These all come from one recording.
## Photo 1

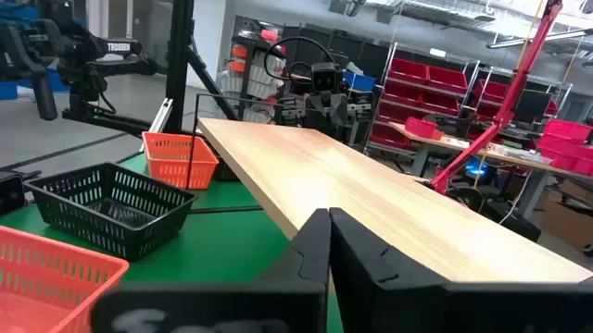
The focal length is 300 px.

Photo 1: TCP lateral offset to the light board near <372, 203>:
Right by 5.0 centimetres
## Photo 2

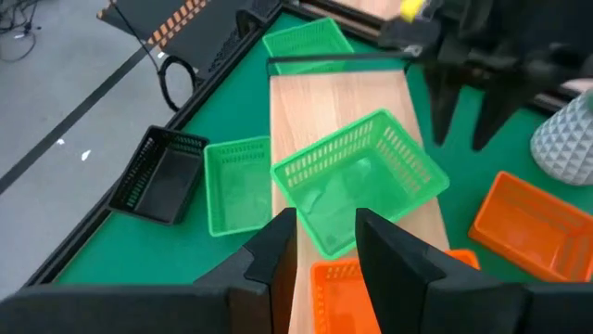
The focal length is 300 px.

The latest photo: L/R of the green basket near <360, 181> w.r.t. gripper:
Right
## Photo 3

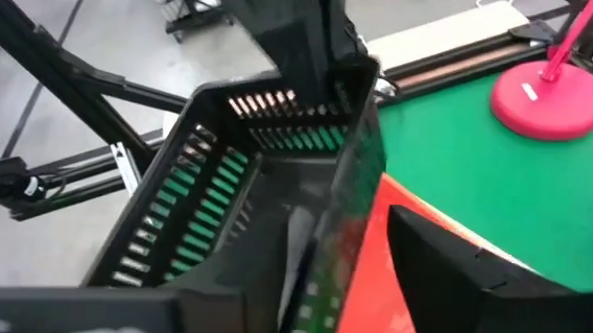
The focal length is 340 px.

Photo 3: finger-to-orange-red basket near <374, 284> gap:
19.0 centimetres
